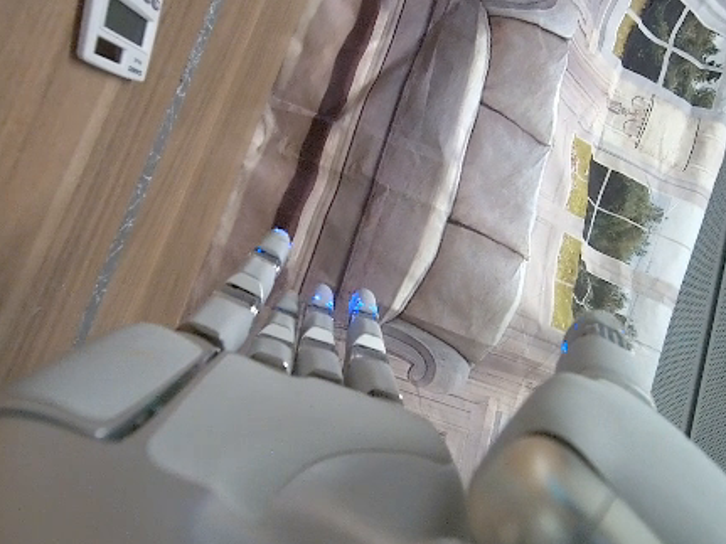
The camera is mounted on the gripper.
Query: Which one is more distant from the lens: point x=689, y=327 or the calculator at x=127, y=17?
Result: Point x=689, y=327.
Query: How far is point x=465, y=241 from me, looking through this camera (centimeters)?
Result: Roughly 55.4 cm.
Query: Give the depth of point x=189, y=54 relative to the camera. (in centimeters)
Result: That's 29.1 cm.
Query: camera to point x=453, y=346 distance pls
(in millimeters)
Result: 585 mm, roughly.
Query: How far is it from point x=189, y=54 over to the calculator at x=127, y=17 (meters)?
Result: My estimate is 0.100 m.
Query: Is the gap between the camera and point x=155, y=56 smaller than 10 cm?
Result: No.
